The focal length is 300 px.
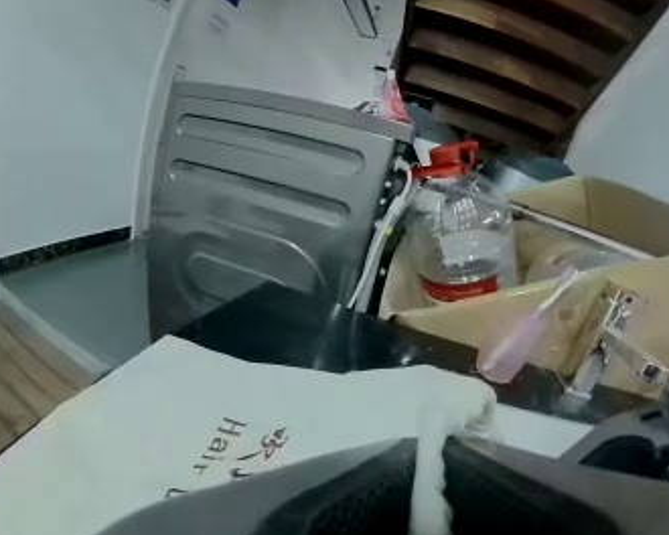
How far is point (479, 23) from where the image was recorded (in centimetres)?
131.8

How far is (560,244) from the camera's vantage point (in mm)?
648

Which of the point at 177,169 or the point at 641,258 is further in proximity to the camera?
the point at 177,169

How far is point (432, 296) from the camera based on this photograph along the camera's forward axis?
689 millimetres

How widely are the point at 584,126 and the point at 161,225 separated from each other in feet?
8.37

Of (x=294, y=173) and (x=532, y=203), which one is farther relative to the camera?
(x=532, y=203)

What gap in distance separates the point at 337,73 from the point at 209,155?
3.75 meters

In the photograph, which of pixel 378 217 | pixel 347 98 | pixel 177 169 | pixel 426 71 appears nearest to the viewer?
pixel 378 217

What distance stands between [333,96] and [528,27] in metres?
2.91

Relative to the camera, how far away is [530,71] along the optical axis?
144.4 cm

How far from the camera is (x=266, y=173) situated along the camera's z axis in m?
0.58

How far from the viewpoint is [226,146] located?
59.8cm

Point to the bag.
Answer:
(118, 465)

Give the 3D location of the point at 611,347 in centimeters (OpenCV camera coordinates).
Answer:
(33.5, 9.8, 26.5)

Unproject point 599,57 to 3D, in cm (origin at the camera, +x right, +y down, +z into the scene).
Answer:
(137.8, -127.2, 112.3)

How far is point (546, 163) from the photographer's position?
111.6cm

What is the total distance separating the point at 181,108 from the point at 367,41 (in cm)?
365.5

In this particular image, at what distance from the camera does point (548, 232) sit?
642 millimetres
